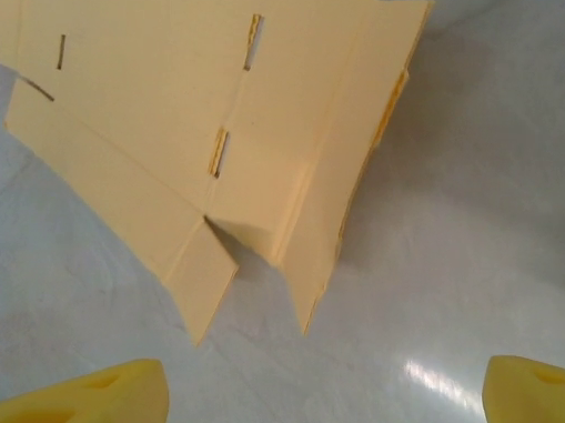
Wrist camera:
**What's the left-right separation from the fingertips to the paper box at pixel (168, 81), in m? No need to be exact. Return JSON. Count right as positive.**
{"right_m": -0.07}

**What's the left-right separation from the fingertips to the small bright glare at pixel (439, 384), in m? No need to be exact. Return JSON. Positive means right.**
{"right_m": 0.04}

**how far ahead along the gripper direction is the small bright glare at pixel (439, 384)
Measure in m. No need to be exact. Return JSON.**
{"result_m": 0.03}

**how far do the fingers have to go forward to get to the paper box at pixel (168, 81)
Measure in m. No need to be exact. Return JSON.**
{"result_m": 0.13}

